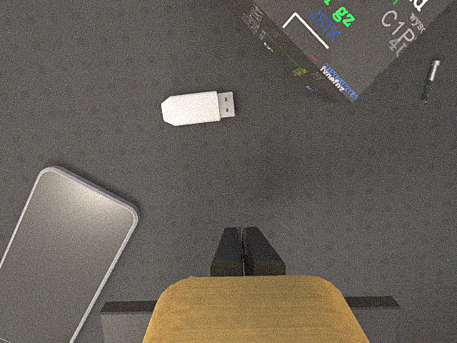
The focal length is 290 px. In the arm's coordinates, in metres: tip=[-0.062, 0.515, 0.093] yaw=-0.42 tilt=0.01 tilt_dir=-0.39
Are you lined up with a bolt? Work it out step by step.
Bolt: at (430, 78)
Spot straight below the gripper: (238, 206)
Gap right in the image ≈ 0.116 m
Gap up in the image ≈ 0.078 m
Image right, in the arm's axes = (cos(yaw), sin(yaw)) = (cos(-0.42), sin(-0.42)) = (0.913, -0.408)
Image up, in the arm's axes = (-sin(yaw), cos(yaw)) = (0.408, 0.913)
Move = gap right * image right + gap up * image up = 0.116 * (0.913, -0.408) + 0.078 * (0.408, 0.913) = (0.138, 0.024) m
Goal = tip + move = (-0.062, 0.515) + (0.138, 0.024) = (0.076, 0.539) m
Length of the move = sqrt(0.138^2 + 0.024^2) = 0.140 m
Lined up (within 0.02 m)? 0.140 >= 0.02, so no
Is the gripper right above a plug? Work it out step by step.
Plug: at (198, 108)
Spot straight below the gripper: (238, 206)
Gap right in the image ≈ -0.022 m
Gap up in the image ≈ 0.066 m
Image right, in the arm's axes = (cos(yaw), sin(yaw)) = (cos(-0.42), sin(-0.42)) = (0.913, -0.408)
Image up, in the arm's axes = (-sin(yaw), cos(yaw)) = (0.408, 0.913)
Move = gap right * image right + gap up * image up = -0.022 * (0.913, -0.408) + 0.066 * (0.408, 0.913) = (0.007, 0.069) m
Goal = tip + move = (-0.062, 0.515) + (0.007, 0.069) = (-0.055, 0.584) m
Length of the move = sqrt(0.007^2 + 0.069^2) = 0.069 m
Lined up (within 0.02 m)? 0.069 >= 0.02, so no
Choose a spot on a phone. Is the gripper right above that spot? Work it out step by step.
Phone: at (61, 256)
Spot straight below the gripper: (238, 206)
Gap right in the image ≈ -0.120 m
Gap up in the image ≈ -0.030 m
Image right, in the arm's axes = (cos(yaw), sin(yaw)) = (cos(-0.42), sin(-0.42)) = (0.913, -0.408)
Image up, in the arm's axes = (-sin(yaw), cos(yaw)) = (0.408, 0.913)
Move = gap right * image right + gap up * image up = -0.120 * (0.913, -0.408) + (-0.030) * (0.408, 0.913) = (-0.122, 0.022) m
Goal = tip + move = (-0.062, 0.515) + (-0.122, 0.022) = (-0.184, 0.537) m
Length of the move = sqrt((-0.122)^2 + 0.022^2) = 0.124 m
Lined up (within 0.02 m)? 0.124 >= 0.02, so no
